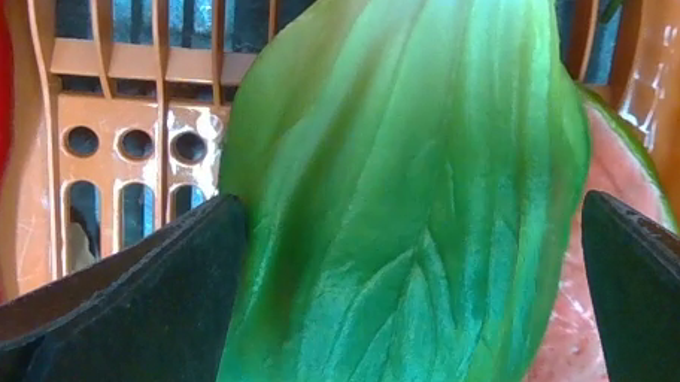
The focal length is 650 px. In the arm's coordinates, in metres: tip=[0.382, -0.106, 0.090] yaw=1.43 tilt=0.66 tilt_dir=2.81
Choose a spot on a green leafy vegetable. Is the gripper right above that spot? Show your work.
Green leafy vegetable: at (406, 163)
Going straight down, the gripper lands at: (410, 208)
Offset right in the image ≈ -0.002 m
Offset up in the image ≈ 0.015 m
Image right, in the arm's axes = (cos(yaw), sin(yaw)) = (cos(1.43), sin(1.43)) = (0.140, 0.990)
Image up, in the arm's axes = (-sin(yaw), cos(yaw)) = (-0.990, 0.140)
Move = offset right * image right + offset up * image up = -0.002 * (0.140, 0.990) + 0.015 * (-0.990, 0.140) = (-0.015, 0.000) m
New position = tip + move = (0.382, -0.106) + (-0.015, 0.000) = (0.367, -0.106) m
Length of the move = sqrt((-0.015)^2 + 0.000^2) = 0.015 m
Lined up (within 0.02 m)? 0.015 < 0.02, so yes
